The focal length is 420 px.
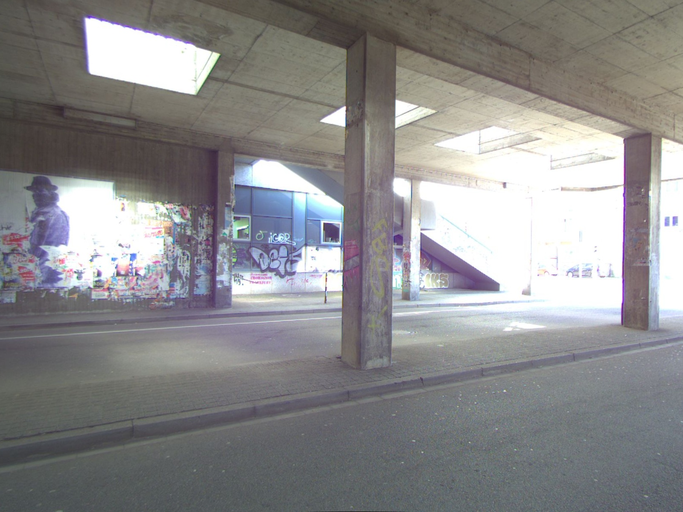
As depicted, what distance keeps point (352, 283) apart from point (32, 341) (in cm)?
601

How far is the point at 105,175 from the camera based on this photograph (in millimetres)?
11229

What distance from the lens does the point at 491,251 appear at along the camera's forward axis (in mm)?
20581

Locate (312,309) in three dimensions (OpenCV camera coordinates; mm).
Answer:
(-872, 1551, 12735)

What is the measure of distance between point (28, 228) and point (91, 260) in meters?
1.47

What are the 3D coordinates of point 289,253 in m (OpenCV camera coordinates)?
(-2.12, -0.11, 17.39)

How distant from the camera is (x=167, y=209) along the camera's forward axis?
1197cm

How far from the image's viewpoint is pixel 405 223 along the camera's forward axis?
15986mm

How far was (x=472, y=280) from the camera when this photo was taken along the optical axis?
73.1 feet

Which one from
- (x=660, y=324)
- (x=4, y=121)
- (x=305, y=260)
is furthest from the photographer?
(x=305, y=260)

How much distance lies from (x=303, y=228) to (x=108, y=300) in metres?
8.11

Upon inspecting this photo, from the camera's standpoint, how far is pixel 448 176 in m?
16.8

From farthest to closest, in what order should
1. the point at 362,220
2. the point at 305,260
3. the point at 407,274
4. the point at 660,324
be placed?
the point at 305,260
the point at 407,274
the point at 660,324
the point at 362,220

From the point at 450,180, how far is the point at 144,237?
11.3 metres

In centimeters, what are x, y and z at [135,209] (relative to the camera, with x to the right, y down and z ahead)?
(-550, -119, 1154)

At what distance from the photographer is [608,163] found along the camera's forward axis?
47.5ft

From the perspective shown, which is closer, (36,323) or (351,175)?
(351,175)

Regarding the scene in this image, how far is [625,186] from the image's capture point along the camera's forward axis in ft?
29.4

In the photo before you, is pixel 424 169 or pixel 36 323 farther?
pixel 424 169

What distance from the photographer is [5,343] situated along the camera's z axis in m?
7.22

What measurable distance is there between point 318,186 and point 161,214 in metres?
6.20

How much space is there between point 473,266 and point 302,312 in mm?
11313

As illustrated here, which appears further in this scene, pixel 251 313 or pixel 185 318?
pixel 251 313
